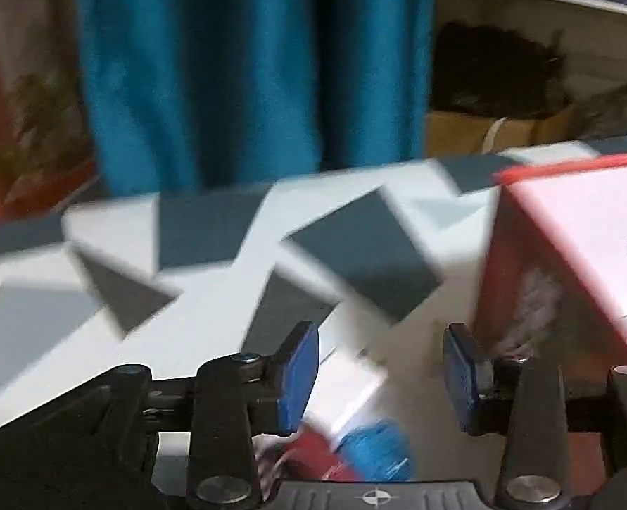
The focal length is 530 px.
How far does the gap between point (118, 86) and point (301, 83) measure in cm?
16.1

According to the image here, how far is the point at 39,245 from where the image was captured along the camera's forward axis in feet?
1.388

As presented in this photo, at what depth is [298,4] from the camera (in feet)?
1.320

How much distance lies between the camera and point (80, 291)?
1.231ft

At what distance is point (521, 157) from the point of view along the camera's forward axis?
0.506 m

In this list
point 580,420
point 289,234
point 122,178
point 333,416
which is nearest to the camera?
point 580,420

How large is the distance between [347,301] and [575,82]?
101.5 centimetres

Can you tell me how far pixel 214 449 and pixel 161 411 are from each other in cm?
2.5

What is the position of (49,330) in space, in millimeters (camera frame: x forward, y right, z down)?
(343, -190, 56)

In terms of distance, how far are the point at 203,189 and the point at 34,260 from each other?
181 millimetres

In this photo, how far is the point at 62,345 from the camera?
1.091ft

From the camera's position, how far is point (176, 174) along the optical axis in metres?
0.490

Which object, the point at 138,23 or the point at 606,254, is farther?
the point at 138,23

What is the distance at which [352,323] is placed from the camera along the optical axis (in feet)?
1.126

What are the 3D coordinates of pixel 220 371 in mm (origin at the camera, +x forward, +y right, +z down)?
(97, -18, 22)

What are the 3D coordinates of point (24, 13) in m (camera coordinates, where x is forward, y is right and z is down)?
(0.796, -0.549, -0.424)

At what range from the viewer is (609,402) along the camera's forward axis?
0.272ft

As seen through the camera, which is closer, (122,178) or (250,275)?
(250,275)

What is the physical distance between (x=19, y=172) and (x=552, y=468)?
104.2 centimetres

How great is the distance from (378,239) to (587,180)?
18.9cm

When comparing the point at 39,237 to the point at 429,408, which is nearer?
the point at 429,408

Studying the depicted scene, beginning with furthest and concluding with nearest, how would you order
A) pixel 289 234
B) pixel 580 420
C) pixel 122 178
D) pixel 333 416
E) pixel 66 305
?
pixel 122 178 → pixel 289 234 → pixel 66 305 → pixel 333 416 → pixel 580 420

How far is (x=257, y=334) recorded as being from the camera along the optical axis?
1.109 feet
